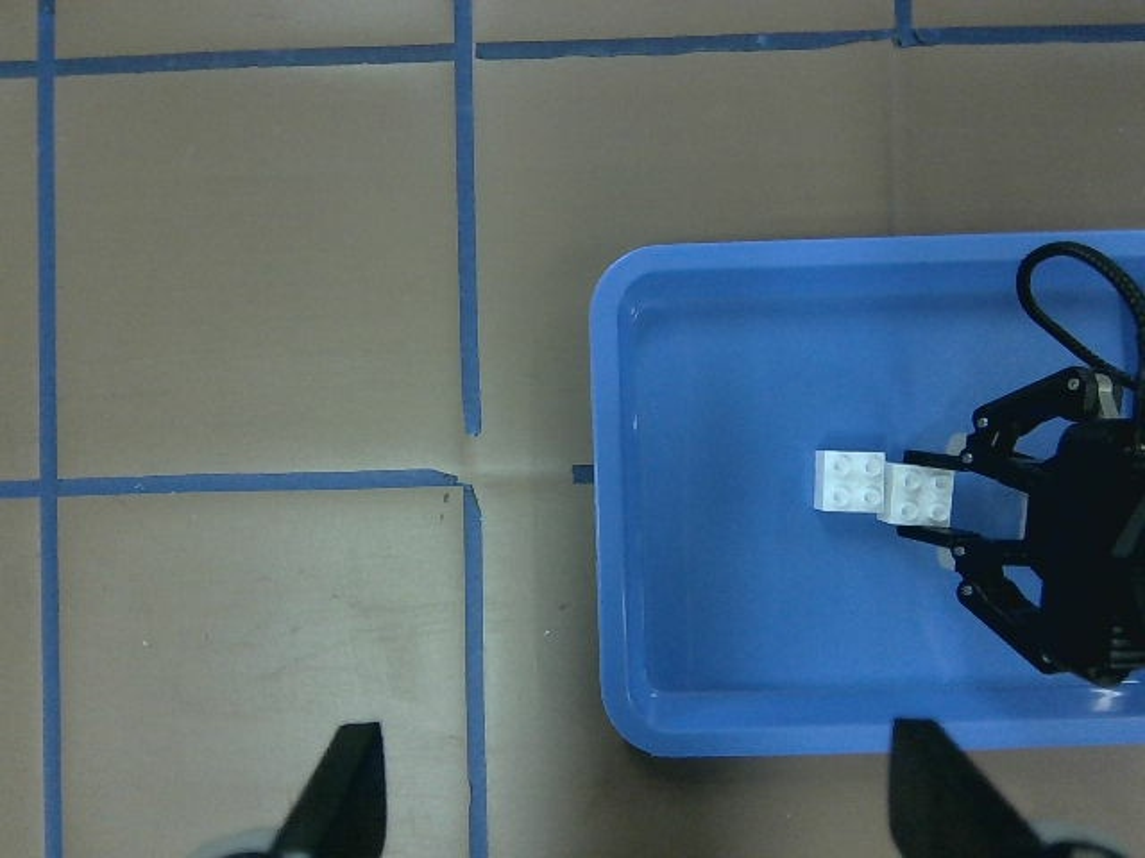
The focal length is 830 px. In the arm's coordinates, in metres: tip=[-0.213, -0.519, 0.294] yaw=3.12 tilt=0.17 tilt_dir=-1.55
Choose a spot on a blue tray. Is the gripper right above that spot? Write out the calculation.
Blue tray: pixel (773, 626)
Spot straight below the gripper: (611, 574)
Offset right in the picture ≈ 0.089 m
Offset up in the picture ≈ -0.034 m
Picture right, in the arm's axes = (cos(yaw), sin(yaw)) = (cos(3.12), sin(3.12)) = (-1.000, 0.022)
Picture up, in the arm's axes = (-sin(yaw), cos(yaw)) = (-0.022, -1.000)
Move = offset right × picture right + offset up × picture up = 0.089 × (-1.000, 0.022) + (-0.034) × (-0.022, -1.000) = (-0.088, 0.036) m
Target = tip + move = (-0.213, -0.519) + (-0.088, 0.036) = (-0.301, -0.483) m
Length of the move = √((-0.088)² + 0.036²) = 0.095 m
Lined up (within 0.02 m)? 0.095 ≥ 0.02, so no
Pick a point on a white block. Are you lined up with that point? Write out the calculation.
White block: pixel (848, 474)
Spot straight below the gripper: (611, 574)
Offset right in the picture ≈ 0.127 m
Offset up in the picture ≈ 0.049 m
Picture right, in the arm's axes = (cos(yaw), sin(yaw)) = (cos(3.12), sin(3.12)) = (-1.000, 0.022)
Picture up, in the arm's axes = (-sin(yaw), cos(yaw)) = (-0.022, -1.000)
Move = offset right × picture right + offset up × picture up = 0.127 × (-1.000, 0.022) + 0.049 × (-0.022, -1.000) = (-0.128, -0.046) m
Target = tip + move = (-0.213, -0.519) + (-0.128, -0.046) = (-0.341, -0.565) m
Length of the move = √((-0.128)² + (-0.046)²) = 0.136 m
Lined up (within 0.02 m)? 0.136 ≥ 0.02, so no
